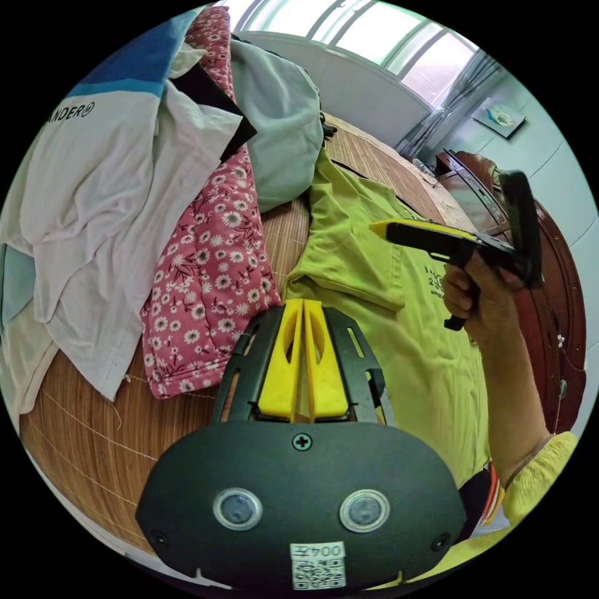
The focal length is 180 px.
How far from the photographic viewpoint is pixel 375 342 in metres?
0.234

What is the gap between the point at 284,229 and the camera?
0.262 meters

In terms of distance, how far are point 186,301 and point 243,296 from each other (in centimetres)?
5.0

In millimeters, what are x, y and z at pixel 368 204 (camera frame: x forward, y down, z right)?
(363, -242, 157)

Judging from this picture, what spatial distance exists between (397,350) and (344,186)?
34.7 cm

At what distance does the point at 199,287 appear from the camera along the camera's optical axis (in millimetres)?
135

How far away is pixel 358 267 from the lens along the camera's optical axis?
0.845 feet

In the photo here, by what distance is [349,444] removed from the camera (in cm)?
4.5

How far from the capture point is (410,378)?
0.796 feet

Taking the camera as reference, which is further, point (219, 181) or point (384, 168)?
point (384, 168)

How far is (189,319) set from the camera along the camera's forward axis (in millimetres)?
126

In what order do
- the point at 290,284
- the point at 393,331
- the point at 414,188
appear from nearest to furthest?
the point at 290,284, the point at 393,331, the point at 414,188

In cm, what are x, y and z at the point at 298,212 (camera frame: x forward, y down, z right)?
(29.0, -16.7, -0.7)

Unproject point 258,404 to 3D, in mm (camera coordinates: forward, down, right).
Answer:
(63, 39, -18)

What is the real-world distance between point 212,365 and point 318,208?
28.3 centimetres

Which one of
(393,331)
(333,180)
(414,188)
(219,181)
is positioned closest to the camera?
(219,181)

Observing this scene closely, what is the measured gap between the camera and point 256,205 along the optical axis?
0.168m

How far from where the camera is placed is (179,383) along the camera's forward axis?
0.376 ft

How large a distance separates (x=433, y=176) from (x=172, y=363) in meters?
2.186

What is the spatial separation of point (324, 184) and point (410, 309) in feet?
0.963

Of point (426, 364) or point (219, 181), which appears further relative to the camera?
point (426, 364)

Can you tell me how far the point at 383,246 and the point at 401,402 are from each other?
0.287 meters

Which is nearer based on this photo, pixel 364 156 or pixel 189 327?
pixel 189 327
